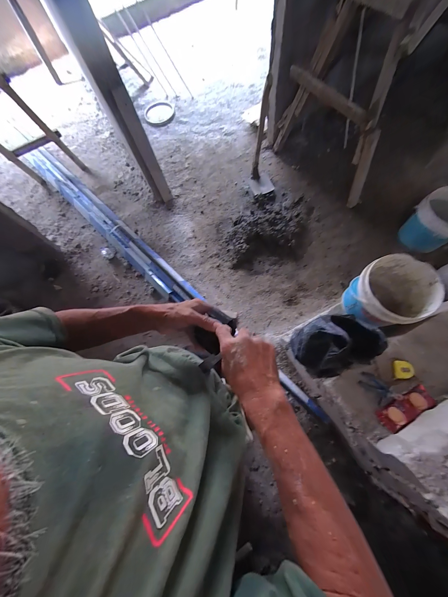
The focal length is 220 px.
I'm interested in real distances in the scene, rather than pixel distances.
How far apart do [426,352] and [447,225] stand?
0.858m

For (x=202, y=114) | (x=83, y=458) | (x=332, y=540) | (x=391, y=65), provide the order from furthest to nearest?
(x=202, y=114), (x=391, y=65), (x=332, y=540), (x=83, y=458)

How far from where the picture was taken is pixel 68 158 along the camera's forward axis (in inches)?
73.84

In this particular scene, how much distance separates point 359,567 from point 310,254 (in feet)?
5.026

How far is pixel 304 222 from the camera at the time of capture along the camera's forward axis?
1633 mm

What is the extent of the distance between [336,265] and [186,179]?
139.2 centimetres

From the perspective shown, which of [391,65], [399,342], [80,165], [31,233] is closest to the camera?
[399,342]

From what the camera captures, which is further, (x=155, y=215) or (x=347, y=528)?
(x=155, y=215)

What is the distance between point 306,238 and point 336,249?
224mm

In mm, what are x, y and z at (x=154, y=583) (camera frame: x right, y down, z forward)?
(-43, 178, 137)

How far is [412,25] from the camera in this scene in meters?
0.925

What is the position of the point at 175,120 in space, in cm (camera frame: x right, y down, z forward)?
(-48.1, -177.3, 218.1)

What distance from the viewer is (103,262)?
5.386ft

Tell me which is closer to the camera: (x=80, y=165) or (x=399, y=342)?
(x=399, y=342)

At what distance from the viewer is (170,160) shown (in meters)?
2.002

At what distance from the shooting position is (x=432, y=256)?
1519 millimetres

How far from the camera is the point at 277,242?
1.530 meters

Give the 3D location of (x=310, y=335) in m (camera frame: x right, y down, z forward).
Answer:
(0.366, 0.156, 0.925)

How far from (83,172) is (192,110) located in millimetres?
1267

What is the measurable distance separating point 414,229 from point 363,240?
0.900 ft

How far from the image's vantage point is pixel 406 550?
3.438 feet

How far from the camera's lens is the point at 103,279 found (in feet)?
5.154
